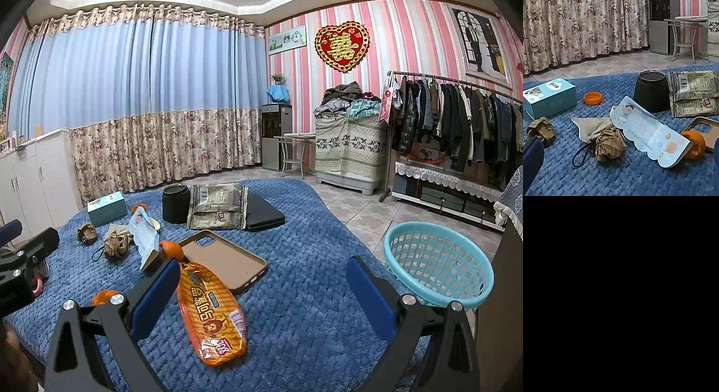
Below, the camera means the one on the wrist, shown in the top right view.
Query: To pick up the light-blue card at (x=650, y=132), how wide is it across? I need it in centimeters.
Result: about 5.5 cm
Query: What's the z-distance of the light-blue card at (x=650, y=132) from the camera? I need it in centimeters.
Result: about 31.3 cm
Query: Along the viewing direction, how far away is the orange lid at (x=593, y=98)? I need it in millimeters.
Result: about 467 mm
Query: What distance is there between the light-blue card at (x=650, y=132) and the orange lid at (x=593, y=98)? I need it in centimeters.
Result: about 19.4 cm
